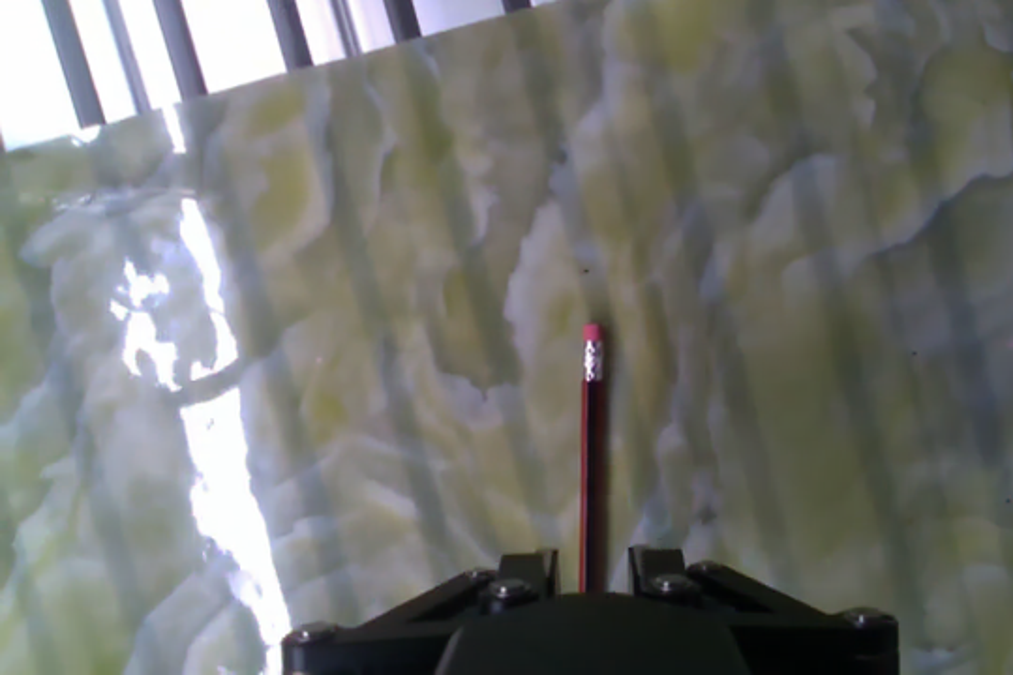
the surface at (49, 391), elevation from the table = 0.0in
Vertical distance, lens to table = 11.7in
